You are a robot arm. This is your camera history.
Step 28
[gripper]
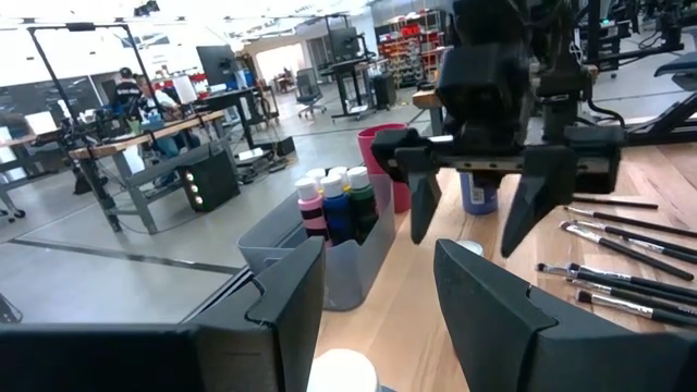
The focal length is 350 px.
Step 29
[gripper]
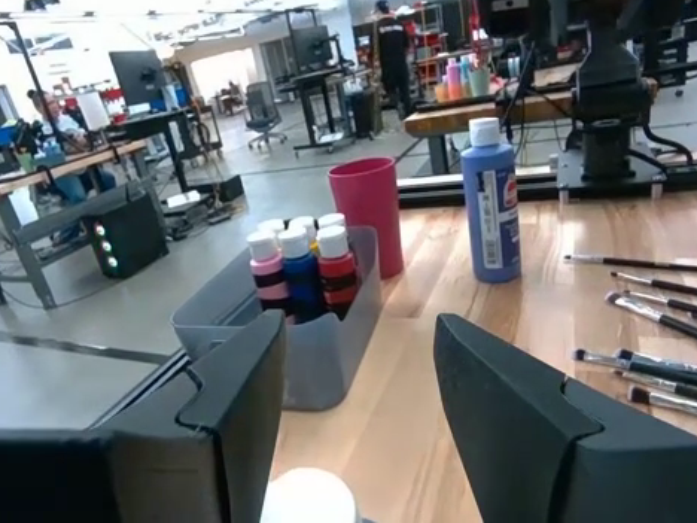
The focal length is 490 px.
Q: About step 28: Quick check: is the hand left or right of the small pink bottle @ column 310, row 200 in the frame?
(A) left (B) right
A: B
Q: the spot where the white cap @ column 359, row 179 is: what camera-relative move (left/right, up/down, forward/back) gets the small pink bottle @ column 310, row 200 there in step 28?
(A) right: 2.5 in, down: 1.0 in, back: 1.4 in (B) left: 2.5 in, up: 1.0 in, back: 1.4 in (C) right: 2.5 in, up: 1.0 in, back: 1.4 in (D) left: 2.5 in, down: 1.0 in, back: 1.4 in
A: C
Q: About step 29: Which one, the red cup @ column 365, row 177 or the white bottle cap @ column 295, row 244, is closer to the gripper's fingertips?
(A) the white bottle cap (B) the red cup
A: A
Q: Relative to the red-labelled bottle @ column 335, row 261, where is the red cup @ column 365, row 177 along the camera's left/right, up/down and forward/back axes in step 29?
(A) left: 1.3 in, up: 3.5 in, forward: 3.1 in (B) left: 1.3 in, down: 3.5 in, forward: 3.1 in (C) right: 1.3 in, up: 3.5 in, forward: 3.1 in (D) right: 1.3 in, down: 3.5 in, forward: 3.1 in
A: C
